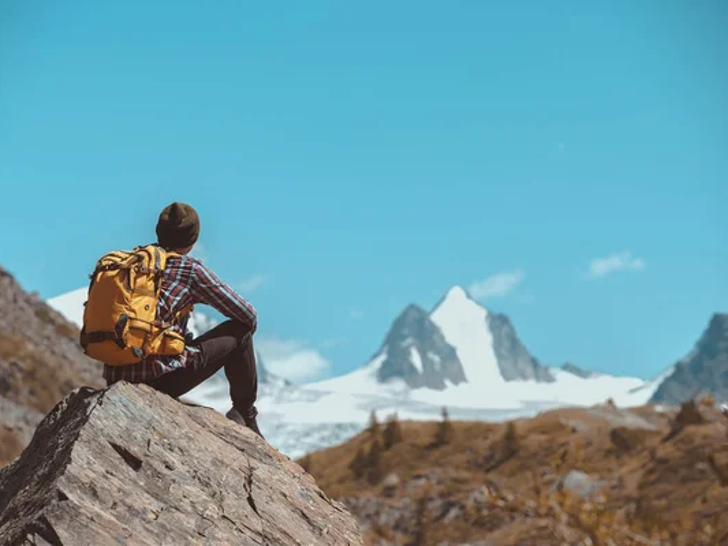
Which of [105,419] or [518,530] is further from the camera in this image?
[518,530]

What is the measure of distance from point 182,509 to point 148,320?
82.9 inches

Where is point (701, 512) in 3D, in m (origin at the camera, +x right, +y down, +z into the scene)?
(19.91, 14.16, 51.90)

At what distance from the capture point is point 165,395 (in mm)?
9993

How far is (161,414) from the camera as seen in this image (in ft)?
30.9

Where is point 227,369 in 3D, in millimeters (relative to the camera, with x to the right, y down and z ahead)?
(-1696, 1196, 10787)

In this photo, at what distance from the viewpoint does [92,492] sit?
7.63m

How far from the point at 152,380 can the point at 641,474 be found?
68.9m

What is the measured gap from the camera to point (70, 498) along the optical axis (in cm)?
734

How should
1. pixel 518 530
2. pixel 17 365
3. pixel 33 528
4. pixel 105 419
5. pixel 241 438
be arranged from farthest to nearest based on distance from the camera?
pixel 17 365 > pixel 518 530 > pixel 241 438 > pixel 105 419 > pixel 33 528

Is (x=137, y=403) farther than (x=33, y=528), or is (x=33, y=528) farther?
(x=137, y=403)

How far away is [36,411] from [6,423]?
32.6 ft

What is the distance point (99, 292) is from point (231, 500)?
8.50ft

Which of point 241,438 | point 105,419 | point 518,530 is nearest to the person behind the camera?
point 105,419

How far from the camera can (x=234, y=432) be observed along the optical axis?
1062cm

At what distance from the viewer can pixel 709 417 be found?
795cm

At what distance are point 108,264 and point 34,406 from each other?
67088 mm

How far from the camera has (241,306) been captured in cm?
1026

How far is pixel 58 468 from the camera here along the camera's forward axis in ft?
26.0

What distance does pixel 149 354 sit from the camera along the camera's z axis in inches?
379

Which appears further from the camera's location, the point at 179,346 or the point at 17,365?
the point at 17,365

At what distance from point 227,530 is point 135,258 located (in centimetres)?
303

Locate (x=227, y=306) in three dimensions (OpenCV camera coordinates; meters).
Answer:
(-1.60, 0.39, 10.16)
